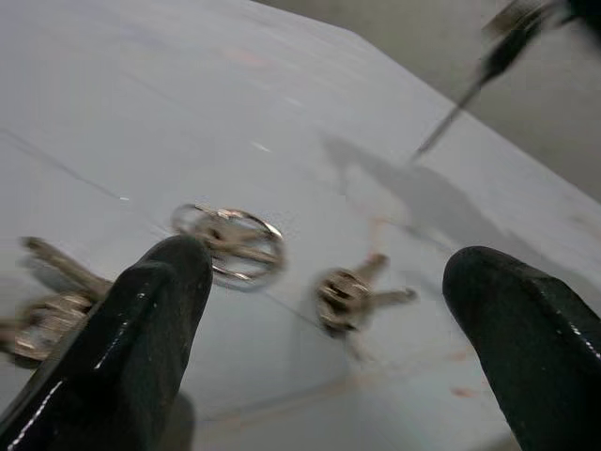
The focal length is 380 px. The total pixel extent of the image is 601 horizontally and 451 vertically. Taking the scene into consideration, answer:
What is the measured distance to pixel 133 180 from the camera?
185mm

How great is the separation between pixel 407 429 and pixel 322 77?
430mm

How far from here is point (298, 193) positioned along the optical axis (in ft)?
0.762

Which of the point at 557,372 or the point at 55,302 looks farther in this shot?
the point at 55,302

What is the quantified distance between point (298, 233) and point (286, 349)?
0.233 feet

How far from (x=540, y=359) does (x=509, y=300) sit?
0.041 feet

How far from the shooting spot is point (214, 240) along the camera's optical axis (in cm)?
16.5

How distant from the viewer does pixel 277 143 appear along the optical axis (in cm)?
27.7

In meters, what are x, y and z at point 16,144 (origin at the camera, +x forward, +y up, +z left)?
(0.176, 0.038, 0.133)

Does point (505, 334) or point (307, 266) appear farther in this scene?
point (307, 266)

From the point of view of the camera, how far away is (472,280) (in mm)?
91

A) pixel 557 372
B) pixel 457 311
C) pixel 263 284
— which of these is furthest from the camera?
pixel 263 284

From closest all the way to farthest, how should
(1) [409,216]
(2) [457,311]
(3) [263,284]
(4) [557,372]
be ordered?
(4) [557,372] → (2) [457,311] → (3) [263,284] → (1) [409,216]

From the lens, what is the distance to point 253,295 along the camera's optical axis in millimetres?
155

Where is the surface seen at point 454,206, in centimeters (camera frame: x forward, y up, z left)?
(30.5, 1.6, -11.9)

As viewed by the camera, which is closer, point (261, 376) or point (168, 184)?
point (261, 376)

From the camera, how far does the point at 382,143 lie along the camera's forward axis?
36.0cm

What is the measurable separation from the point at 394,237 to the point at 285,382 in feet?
0.420

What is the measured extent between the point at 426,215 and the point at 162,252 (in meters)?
0.222

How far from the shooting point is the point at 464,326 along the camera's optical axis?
96mm

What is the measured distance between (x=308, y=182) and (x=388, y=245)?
2.57 inches

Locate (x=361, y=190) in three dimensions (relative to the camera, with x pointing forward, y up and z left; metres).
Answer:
(0.266, 0.025, -0.039)

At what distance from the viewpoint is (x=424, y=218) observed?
0.268 m
